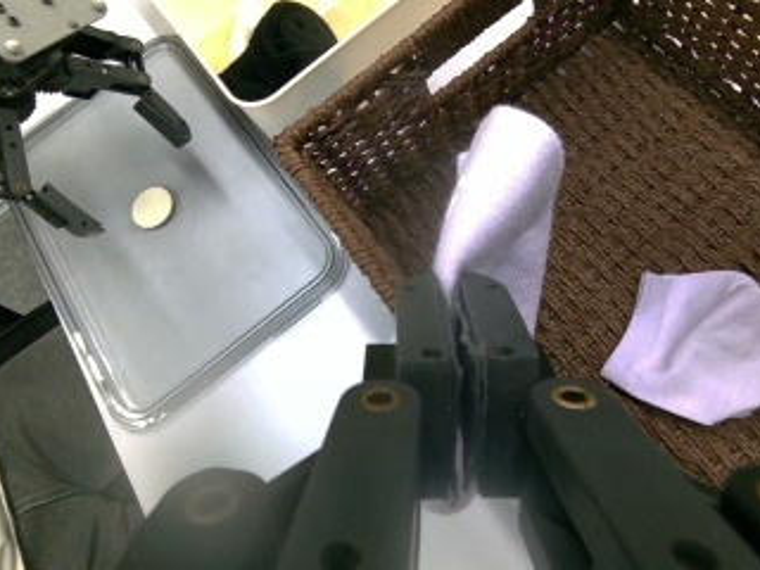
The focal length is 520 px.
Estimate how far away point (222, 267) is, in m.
0.383
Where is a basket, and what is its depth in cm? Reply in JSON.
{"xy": [723, 105], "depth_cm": 34.2}
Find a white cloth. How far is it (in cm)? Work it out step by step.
Location: (727, 340)
Endpoints: (693, 419), (753, 280)
Span in the image = √((753 - 693)² + (419 - 280)²) = 151 px
Actual span ≈ 8.2 cm
Depth = focal length · actual span / span in the image = 520 · 8.2 / 151 = 28.2 cm
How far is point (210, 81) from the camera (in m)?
0.436
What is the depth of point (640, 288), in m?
0.314
